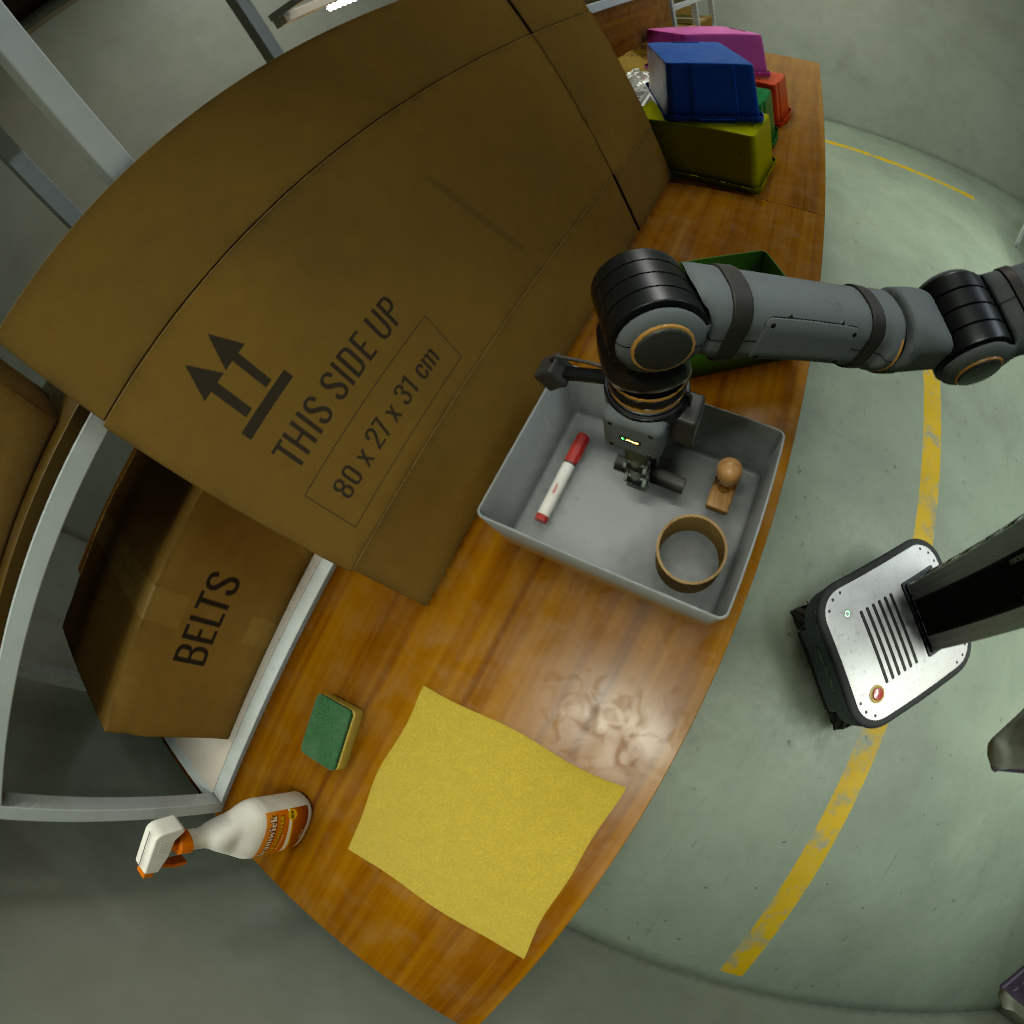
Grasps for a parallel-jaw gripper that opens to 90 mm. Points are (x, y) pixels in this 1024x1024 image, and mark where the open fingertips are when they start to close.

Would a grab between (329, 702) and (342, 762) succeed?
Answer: No

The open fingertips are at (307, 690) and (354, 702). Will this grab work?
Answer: No

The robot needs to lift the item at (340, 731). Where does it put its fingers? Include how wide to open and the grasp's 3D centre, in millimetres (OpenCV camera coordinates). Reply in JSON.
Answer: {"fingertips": [[327, 692], [359, 743]], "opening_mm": 90, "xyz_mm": [-235, 286, 558]}

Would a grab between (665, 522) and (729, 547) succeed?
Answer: No

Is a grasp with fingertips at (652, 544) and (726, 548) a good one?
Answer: No

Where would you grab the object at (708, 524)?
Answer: [[689, 544], [692, 508]]

